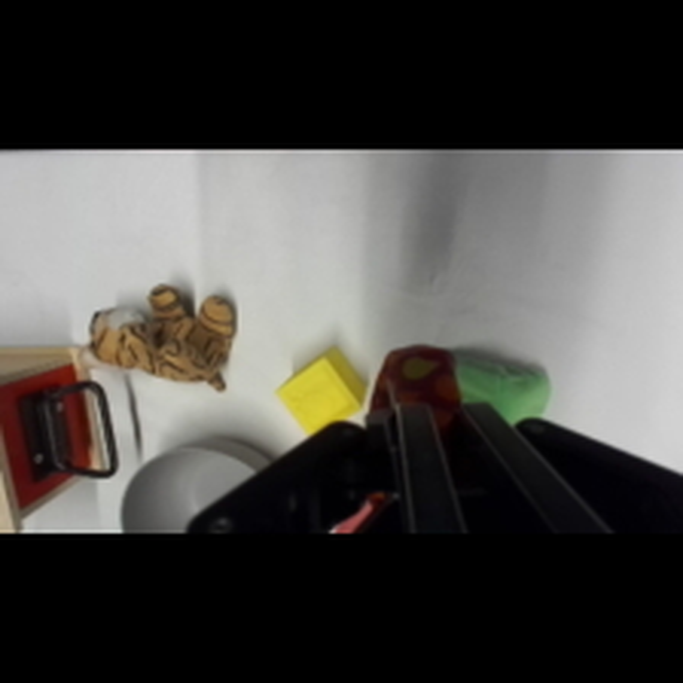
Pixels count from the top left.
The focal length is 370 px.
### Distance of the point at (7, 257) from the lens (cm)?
38.9

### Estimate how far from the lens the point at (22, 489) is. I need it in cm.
33.7

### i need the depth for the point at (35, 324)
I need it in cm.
40.0

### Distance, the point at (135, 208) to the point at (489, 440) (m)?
0.388

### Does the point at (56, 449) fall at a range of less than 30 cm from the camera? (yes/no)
No

